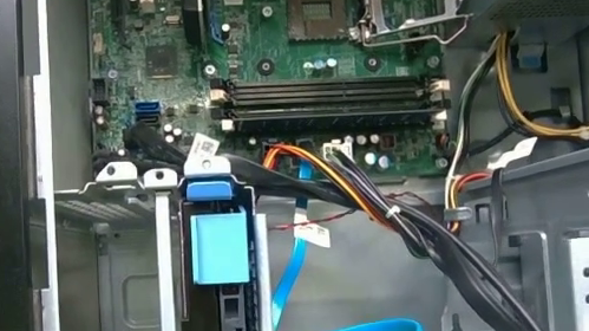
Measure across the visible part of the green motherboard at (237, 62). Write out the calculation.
Actual span ≈ 24.2 cm
Opposite edges: (91, 62), (442, 62)
Span in pixels = 442 − 91 = 351 px
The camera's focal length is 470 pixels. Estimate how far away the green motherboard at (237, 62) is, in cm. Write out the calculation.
Distance = focal length × actual span / span in pixels = 470 × 24.2 / 351 = 32.4 cm
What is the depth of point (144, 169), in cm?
26.3
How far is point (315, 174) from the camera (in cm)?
28.2
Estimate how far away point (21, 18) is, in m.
0.165
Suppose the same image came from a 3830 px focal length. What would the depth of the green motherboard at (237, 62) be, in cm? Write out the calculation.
Distance = focal length × actual span / span in pixels = 3830 × 24.2 / 351 = 264.1 cm
